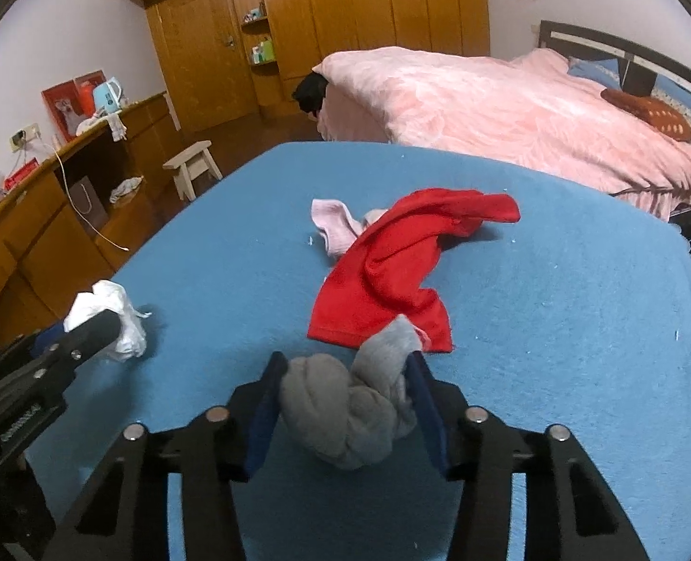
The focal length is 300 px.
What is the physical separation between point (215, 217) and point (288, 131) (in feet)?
7.154

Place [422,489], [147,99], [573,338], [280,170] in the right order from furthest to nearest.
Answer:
1. [147,99]
2. [280,170]
3. [573,338]
4. [422,489]

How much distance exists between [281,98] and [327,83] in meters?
1.640

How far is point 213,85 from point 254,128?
99.4cm

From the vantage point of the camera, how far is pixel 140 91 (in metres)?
1.958

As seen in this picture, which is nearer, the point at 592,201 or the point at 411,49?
the point at 592,201

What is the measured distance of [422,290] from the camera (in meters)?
0.152

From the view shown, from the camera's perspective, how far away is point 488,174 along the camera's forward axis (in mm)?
270

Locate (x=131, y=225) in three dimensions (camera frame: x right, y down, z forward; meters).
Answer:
(-0.975, -0.258, 1.057)

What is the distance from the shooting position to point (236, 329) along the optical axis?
17.5cm

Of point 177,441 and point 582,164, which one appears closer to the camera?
point 177,441

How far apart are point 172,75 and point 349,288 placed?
3.660m

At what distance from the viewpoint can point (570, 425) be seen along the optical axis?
10.2 centimetres

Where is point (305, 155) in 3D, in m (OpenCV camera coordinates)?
(-0.053, -0.164, 0.358)

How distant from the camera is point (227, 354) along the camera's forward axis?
16.3 centimetres

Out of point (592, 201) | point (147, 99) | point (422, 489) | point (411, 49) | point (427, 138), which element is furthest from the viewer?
point (411, 49)

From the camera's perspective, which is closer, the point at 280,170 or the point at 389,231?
the point at 389,231

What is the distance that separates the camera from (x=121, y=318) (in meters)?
0.137

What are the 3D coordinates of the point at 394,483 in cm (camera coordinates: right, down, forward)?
(2.1, 8.9, 10.4)

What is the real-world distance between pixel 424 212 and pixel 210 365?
0.511 feet

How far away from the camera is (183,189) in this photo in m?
1.454

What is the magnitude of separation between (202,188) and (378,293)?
1736 millimetres

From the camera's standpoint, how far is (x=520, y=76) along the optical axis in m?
0.862
